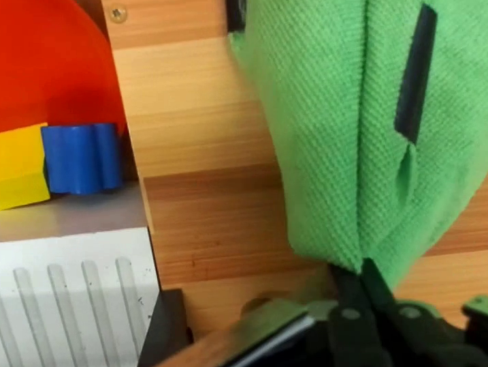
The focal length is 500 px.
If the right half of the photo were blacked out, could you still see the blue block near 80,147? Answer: yes
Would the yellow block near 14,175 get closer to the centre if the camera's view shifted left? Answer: yes
